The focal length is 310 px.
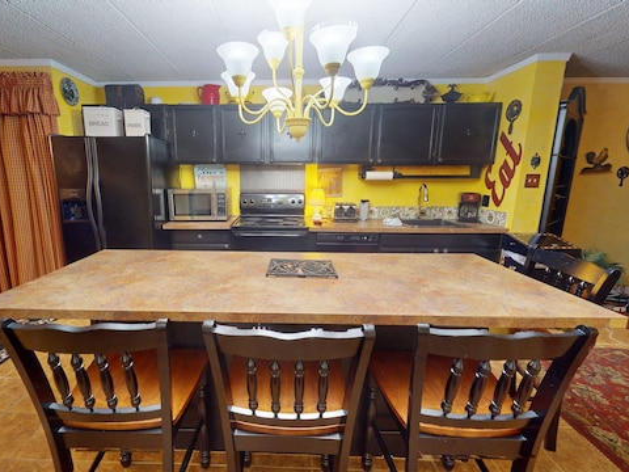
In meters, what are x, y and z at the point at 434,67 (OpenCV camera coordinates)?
(1.12, -1.63, 3.18)

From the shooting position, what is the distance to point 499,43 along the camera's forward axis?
268 cm

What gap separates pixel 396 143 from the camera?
339 centimetres

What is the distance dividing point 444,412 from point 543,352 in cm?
32

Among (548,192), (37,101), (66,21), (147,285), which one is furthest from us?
(548,192)

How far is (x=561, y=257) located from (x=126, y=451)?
7.67ft

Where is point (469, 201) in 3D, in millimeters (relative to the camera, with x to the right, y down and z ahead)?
(1694, -389, 3741)

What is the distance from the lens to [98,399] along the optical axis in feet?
3.29

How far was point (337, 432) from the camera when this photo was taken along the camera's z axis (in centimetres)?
99

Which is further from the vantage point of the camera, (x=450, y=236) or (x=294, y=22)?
(x=450, y=236)

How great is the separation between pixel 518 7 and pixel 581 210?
2829mm

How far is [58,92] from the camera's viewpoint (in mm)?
2626

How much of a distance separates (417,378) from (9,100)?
376 cm

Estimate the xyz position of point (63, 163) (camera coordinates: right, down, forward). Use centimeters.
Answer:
(-234, -68, 255)

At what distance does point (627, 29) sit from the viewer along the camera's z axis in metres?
2.51

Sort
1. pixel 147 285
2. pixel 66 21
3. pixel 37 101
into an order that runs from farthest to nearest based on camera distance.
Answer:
pixel 37 101, pixel 66 21, pixel 147 285

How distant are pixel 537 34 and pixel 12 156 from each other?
4516 mm

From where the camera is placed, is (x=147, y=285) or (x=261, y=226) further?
(x=261, y=226)

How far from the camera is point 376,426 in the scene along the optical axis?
1444 millimetres

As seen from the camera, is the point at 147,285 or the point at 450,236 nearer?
the point at 147,285

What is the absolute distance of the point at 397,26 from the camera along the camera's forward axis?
7.53 ft

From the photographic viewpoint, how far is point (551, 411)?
1007mm

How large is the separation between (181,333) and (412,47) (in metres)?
2.78
